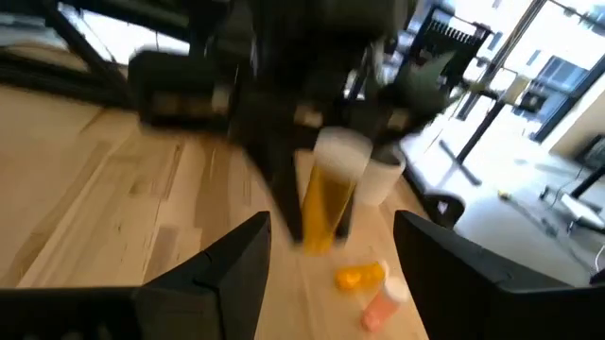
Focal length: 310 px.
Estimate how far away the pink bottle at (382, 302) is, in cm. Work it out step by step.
Actual size ≈ 2.2 cm
Endpoints: (375, 296), (393, 312)
Size in pixels = √((393 - 375)² + (312 - 296)²) = 24 px
Distance = focal length · actual size / size in pixels = 310 · 2.2 / 24 = 28.4 cm
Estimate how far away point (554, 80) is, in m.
3.88
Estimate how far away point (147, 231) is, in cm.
32.2
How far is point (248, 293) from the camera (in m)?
0.08
